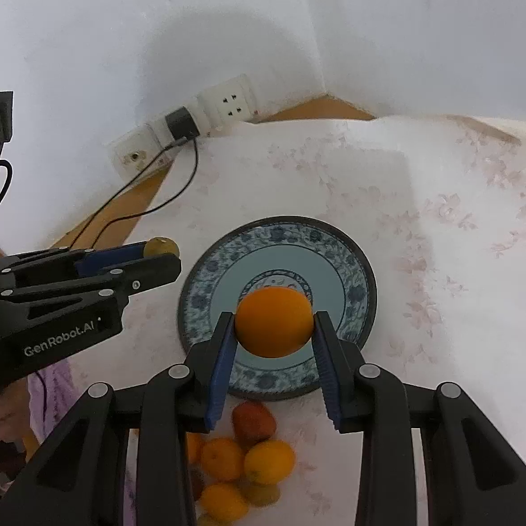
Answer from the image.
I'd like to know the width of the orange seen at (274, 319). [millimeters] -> Looks like 33 millimeters.
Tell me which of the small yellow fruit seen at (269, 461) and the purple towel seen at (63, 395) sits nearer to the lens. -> The small yellow fruit is in front.
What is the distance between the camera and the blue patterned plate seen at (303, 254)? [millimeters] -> The camera is 263 millimeters from the blue patterned plate seen at (303, 254).
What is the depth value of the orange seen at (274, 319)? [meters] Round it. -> Estimated at 0.11 meters.
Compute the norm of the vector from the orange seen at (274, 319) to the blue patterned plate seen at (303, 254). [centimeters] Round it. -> Approximately 16 centimeters.
